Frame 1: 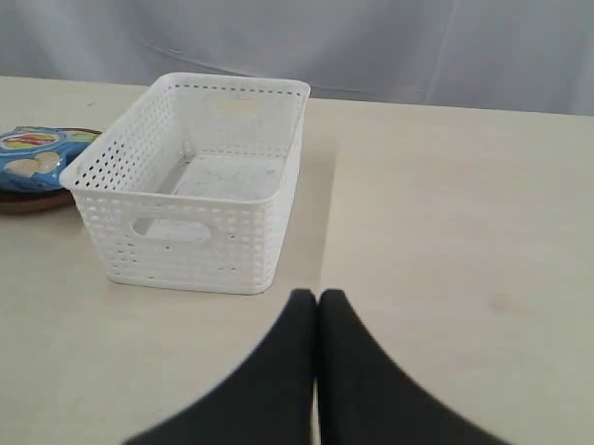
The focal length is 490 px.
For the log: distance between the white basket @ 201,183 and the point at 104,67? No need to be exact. 27 inches.
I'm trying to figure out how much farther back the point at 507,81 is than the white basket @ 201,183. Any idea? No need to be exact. 19 inches.
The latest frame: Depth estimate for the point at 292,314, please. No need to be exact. 4 inches.
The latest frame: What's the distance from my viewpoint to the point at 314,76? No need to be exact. 41 inches.
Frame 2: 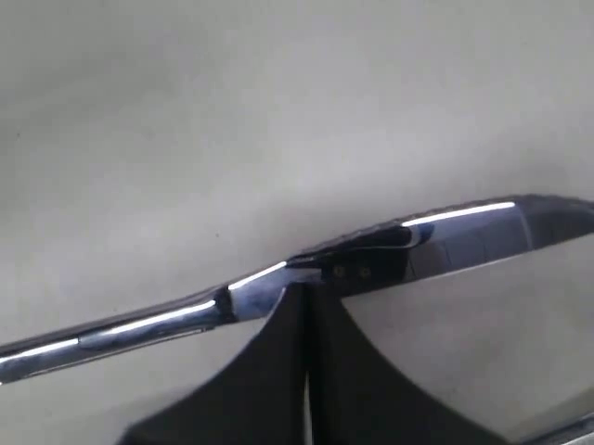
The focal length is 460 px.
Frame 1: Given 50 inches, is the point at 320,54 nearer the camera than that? Yes.
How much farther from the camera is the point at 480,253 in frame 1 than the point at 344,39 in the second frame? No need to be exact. 11 inches.
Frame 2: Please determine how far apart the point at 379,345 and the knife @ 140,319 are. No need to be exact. 3 inches.
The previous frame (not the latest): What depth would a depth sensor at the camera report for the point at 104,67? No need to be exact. 41 inches.
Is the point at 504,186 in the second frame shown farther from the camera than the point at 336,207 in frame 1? No.
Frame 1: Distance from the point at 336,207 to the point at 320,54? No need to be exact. 25 inches.
